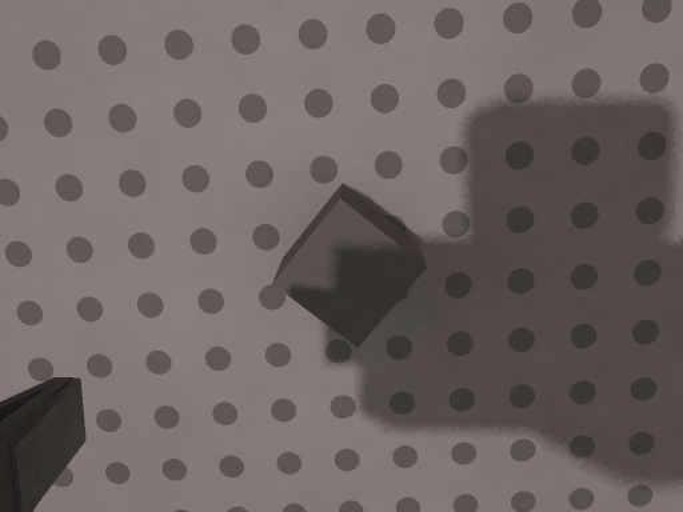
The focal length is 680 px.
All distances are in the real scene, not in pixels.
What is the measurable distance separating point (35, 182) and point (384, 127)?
0.387 ft

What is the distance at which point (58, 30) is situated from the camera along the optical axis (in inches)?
8.51

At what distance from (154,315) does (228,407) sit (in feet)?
0.14

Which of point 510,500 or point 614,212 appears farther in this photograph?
point 510,500

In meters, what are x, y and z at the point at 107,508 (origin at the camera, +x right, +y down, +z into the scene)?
(-0.088, 0.095, 0.257)

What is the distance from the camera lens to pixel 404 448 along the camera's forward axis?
249mm

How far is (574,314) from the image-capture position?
9.27 inches

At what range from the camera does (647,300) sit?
9.20 inches

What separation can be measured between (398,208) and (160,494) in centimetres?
13.9

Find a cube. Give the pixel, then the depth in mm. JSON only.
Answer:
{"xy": [350, 266], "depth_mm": 199}

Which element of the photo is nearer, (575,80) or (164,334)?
(575,80)

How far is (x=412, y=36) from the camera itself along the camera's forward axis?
0.21m

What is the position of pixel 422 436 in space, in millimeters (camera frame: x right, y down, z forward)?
(29, 66, 248)

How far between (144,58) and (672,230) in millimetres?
182

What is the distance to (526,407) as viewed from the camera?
9.61 inches

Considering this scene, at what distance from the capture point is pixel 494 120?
22.0cm

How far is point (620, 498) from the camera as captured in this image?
25.2cm
